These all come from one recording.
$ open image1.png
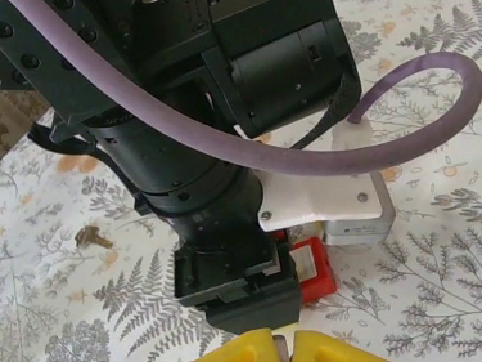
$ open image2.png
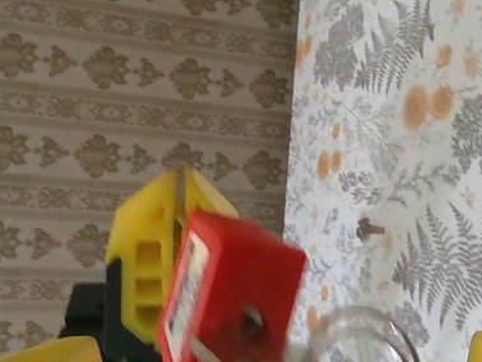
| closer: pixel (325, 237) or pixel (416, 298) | pixel (416, 298) |
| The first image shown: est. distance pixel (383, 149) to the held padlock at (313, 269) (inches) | 8.7 |
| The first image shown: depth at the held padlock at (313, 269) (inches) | 13.6 |
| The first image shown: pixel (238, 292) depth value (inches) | 11.1 |
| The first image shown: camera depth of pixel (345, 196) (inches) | 11.0 |
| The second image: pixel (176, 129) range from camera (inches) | 33.0 |
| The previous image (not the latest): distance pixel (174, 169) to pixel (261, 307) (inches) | 4.3 |
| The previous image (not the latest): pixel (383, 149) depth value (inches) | 5.4 |
